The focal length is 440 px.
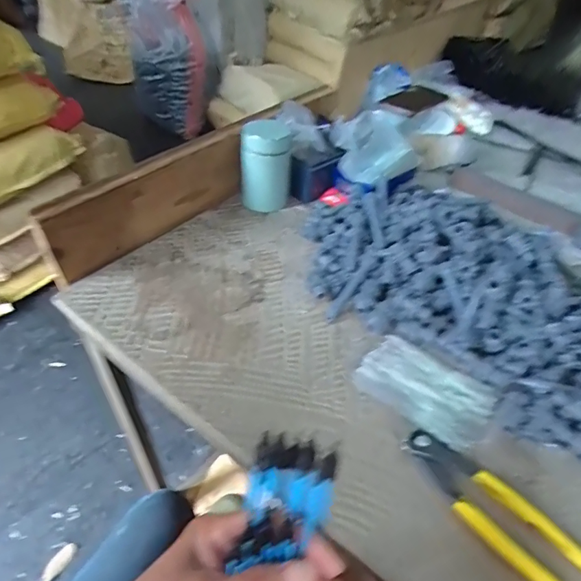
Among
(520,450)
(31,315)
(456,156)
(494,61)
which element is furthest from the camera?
(31,315)

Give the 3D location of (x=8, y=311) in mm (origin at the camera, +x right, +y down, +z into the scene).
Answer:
(-896, 67, 1398)

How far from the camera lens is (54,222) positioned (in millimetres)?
453

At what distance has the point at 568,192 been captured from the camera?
2.365 feet

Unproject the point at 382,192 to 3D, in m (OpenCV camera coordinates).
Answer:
(0.127, -0.135, 0.606)

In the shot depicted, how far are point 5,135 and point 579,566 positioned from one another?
5.016 ft

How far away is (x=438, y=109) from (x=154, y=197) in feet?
1.95

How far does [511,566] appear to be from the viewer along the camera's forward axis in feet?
1.05

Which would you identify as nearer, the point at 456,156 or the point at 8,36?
the point at 456,156

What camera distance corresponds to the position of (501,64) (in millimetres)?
962

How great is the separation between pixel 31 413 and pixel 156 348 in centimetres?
97.8

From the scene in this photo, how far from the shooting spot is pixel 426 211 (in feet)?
1.83

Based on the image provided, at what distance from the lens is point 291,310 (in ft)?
1.64

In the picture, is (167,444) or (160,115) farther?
(160,115)

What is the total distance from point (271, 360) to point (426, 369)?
0.16 m

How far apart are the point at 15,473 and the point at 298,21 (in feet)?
8.19

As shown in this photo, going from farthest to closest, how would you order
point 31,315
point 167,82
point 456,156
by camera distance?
point 167,82 → point 31,315 → point 456,156

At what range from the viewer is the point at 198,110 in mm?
2474

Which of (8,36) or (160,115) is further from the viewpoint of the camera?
(160,115)

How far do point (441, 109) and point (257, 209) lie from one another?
1.502 feet

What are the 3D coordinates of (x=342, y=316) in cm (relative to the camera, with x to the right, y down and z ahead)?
(5.8, 2.9, 48.8)

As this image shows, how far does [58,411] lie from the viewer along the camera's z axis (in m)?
1.21

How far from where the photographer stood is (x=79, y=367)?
1308mm
